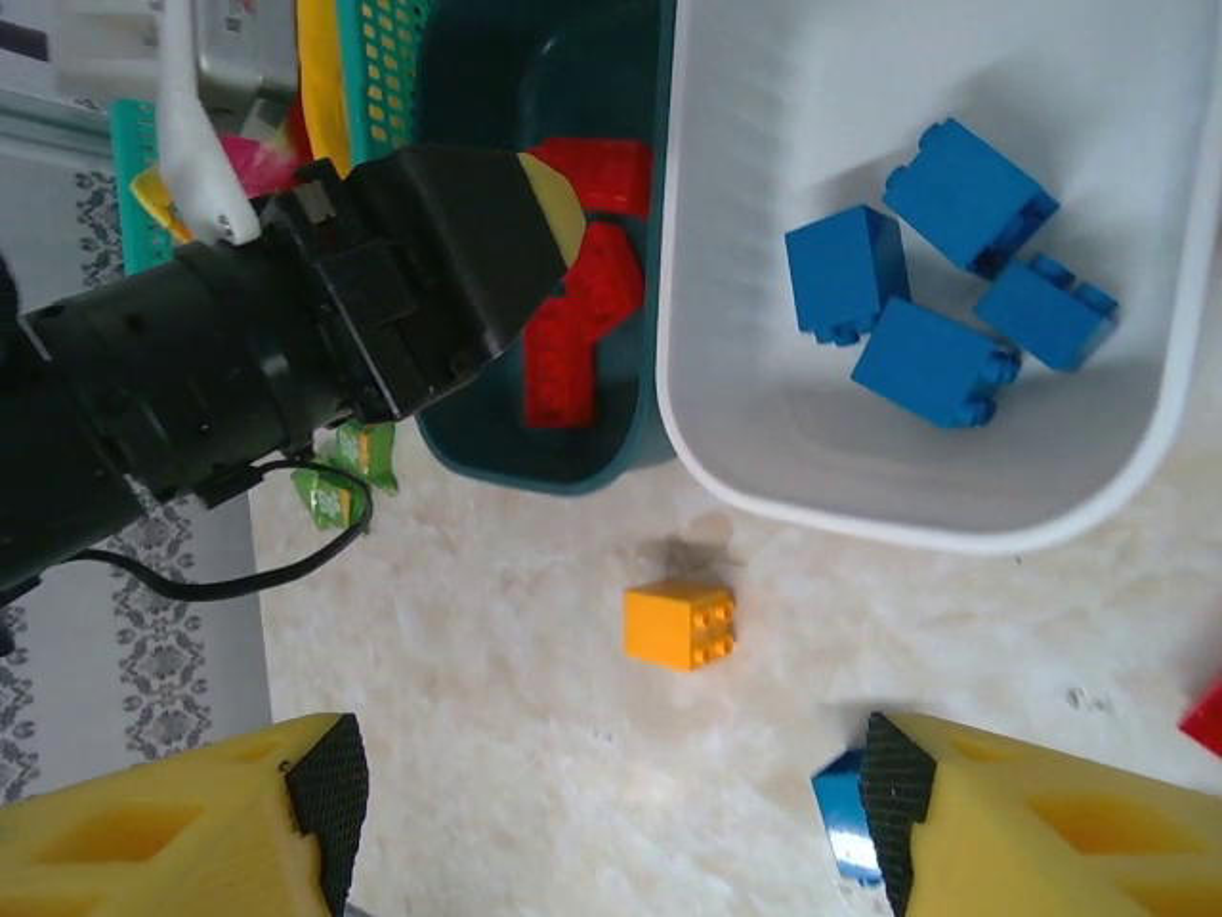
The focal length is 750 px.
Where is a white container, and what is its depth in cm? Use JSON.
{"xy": [762, 430], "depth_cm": 29.8}
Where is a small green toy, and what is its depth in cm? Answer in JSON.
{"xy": [337, 488], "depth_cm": 55.1}
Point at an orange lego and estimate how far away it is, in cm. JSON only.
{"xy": [682, 627], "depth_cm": 32.7}
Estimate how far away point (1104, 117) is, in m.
0.237
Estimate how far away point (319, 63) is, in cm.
43.6
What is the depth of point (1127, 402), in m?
0.237
